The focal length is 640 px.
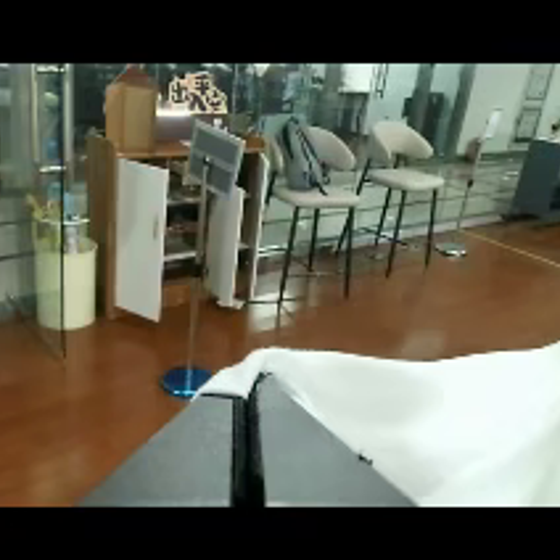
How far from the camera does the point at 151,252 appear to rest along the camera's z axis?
10.465ft

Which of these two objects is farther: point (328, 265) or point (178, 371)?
point (328, 265)

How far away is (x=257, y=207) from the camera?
3.605m

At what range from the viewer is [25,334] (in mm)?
3170

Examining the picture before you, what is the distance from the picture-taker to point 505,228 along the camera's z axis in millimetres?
6509

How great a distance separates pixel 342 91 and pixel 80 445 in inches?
117.56

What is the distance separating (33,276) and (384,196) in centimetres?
303.7

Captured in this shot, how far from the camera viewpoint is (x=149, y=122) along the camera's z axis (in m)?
3.099

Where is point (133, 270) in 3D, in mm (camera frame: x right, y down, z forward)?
(-764, -49, 3276)

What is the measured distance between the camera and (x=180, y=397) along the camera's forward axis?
9.261 feet

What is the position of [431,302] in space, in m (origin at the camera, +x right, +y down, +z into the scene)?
(1.040, 0.155, 4.387)

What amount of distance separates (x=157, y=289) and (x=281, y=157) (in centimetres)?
114.7

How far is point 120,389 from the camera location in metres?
2.820

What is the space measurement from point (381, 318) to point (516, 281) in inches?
62.87

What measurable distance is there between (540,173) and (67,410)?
18.630 feet

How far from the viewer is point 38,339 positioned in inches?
123.36

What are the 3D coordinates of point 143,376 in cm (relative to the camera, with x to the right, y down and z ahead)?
(-64.0, 45.4, 294.9)

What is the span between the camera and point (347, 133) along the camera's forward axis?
4.548 m

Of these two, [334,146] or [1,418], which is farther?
[334,146]

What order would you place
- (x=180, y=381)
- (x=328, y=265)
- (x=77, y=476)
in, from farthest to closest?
(x=328, y=265), (x=180, y=381), (x=77, y=476)

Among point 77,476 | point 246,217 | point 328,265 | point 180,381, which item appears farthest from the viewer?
point 328,265

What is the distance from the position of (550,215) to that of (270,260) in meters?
3.854
